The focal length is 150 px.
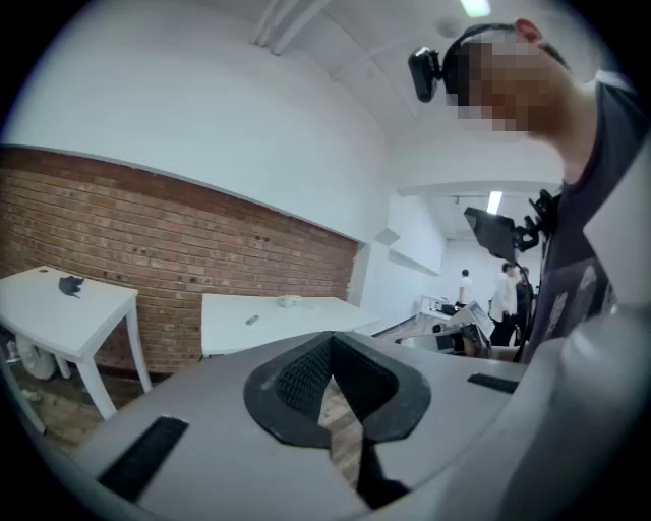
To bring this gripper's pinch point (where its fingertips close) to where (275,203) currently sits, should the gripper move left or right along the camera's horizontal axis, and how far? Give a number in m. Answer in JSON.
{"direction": "left", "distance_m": 0.358}

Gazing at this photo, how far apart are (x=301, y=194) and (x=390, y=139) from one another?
5.696ft

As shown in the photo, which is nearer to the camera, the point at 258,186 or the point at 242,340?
the point at 242,340

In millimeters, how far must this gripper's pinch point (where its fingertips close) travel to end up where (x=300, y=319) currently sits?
813

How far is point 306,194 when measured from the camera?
1102 millimetres

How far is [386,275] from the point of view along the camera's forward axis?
93.39 inches

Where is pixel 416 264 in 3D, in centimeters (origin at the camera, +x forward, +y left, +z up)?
(319.0, -199.5, -12.7)

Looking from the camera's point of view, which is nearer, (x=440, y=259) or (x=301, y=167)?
(x=301, y=167)

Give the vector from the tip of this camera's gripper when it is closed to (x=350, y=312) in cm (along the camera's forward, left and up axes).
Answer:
(104.6, -16.7, -37.4)

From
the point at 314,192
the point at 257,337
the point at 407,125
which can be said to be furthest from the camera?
the point at 407,125

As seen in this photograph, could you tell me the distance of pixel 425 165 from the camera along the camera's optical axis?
137.5cm

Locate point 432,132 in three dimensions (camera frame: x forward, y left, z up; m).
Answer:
(1.307, -1.247, 1.500)

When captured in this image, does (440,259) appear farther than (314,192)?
Yes

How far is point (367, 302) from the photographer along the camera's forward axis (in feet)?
5.629

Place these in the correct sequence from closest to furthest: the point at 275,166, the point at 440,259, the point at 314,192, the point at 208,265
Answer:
the point at 208,265
the point at 275,166
the point at 314,192
the point at 440,259

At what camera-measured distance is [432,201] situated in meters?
3.212

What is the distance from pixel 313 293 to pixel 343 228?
2.207 feet

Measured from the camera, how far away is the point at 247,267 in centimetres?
101.0

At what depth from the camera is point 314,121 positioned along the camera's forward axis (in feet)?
3.433

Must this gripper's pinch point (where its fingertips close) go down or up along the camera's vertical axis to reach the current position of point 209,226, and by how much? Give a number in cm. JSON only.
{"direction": "up", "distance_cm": 25.4}

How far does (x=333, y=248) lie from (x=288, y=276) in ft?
1.779

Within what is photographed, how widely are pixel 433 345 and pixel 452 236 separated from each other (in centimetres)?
594.9

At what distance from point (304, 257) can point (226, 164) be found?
904 millimetres

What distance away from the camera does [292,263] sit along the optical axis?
125.0 cm

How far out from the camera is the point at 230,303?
0.797m

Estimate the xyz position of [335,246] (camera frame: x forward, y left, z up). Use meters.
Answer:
(1.552, -0.072, 0.119)

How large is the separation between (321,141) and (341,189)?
1.489 feet
